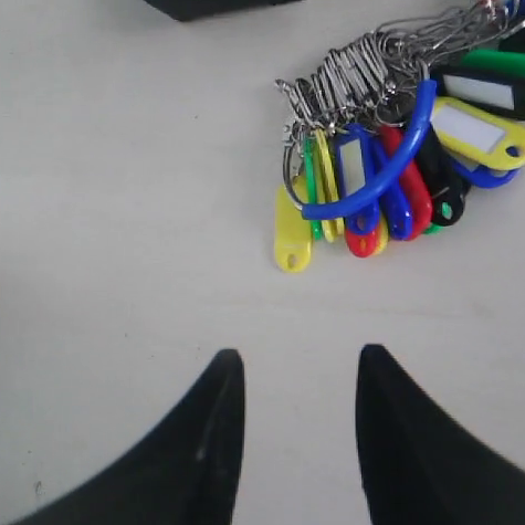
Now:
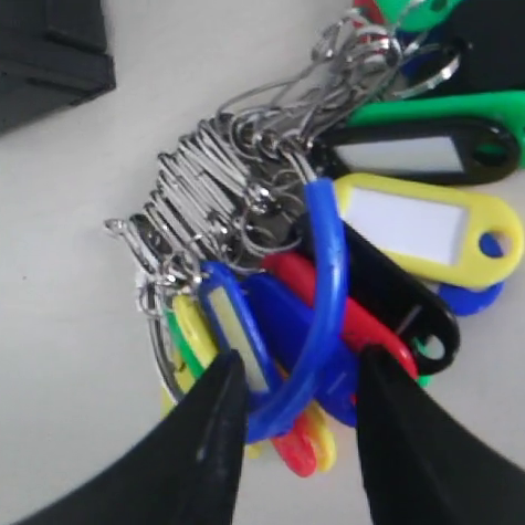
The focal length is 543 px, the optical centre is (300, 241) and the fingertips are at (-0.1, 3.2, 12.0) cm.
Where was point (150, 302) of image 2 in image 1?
[292, 136]
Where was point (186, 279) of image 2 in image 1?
[324, 128]
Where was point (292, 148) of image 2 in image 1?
[421, 57]
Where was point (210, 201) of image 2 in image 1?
[353, 85]
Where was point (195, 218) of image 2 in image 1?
[339, 93]
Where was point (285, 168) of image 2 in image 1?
[410, 77]
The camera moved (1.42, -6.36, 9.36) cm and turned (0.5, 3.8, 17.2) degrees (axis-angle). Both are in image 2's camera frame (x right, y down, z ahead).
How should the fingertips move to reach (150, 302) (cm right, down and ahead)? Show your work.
Same point in image 1: (292, 136)
Lens distortion: small
Corrected for the turn = (292, 136) rotated by (-0.5, -3.8, -17.2) degrees = (226, 153)
Parallax in y = 153 − 302 = -149 px
Pixels from centre = 153 − 241 = -88 px
Depth = (focal length × move down − pixels from centre × move ahead) ÷ parallax = (543 × (-6.36) − (-88) × 9.36) ÷ (-149) = (-3453.48 − (-823.68)) ÷ (-149) = -2629.8 ÷ (-149) = 17.6 cm
Right of the camera = (x − centre x) × depth ÷ focal length = (150 − 300) × 17.6 ÷ 543 = -4.9 cm
Down from the camera = (y − centre y) × depth ÷ focal length = (302 − 241) × 17.6 ÷ 543 = 2.0 cm
From the fingertips = (right, down, depth) − fingertips = (-4.9, 2.0, 17.6) − (-0.1, 3.2, 12.0) = (-4.8, -1.2, 5.6) cm
Would the fingertips close on that exact spot? no
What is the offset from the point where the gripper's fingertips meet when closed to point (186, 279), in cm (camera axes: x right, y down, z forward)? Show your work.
Same point in image 1: (324, 128)
Lens distortion: small
Corrected for the turn = (324, 128) rotated by (-0.5, -3.8, -17.2) degrees = (255, 136)
Parallax in y = 136 − 279 = -143 px
Pixels from centre = 136 − 241 = -105 px
Depth = (focal length × move down − pixels from centre × move ahead) ÷ parallax = (543 × (-6.36) − (-105) × 9.36) ÷ (-143) = (-3453.48 − (-982.8)) ÷ (-143) = -2470.68 ÷ (-143) = 17.3 cm
Right of the camera = (x − centre x) × depth ÷ focal length = (186 − 300) × 17.3 ÷ 543 = -3.6 cm
Down from the camera = (y − centre y) × depth ÷ focal length = (279 − 241) × 17.3 ÷ 543 = 1.2 cm
From the fingertips = (right, down, depth) − fingertips = (-3.6, 1.2, 17.3) − (-0.1, 3.2, 12.0) = (-3.5, -2.0, 5.3) cm
Would the fingertips close on that exact spot? no
